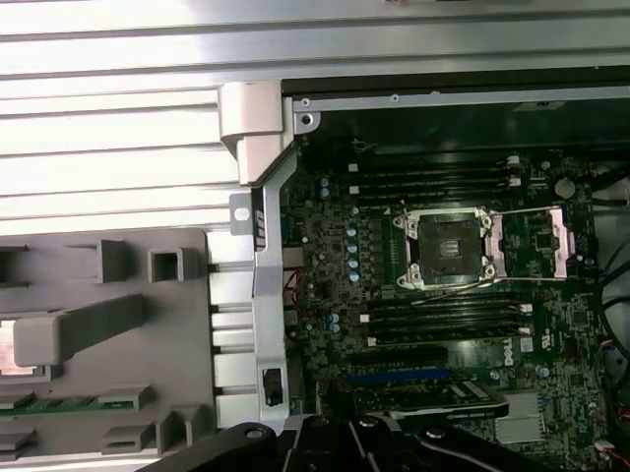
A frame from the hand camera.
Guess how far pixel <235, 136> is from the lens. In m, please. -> 0.22 m
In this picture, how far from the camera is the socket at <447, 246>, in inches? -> 14 in
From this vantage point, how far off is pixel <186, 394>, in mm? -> 370 mm
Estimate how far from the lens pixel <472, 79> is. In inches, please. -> 9 in
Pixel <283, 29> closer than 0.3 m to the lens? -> no
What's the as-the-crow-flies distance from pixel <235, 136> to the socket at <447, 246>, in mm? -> 231 mm
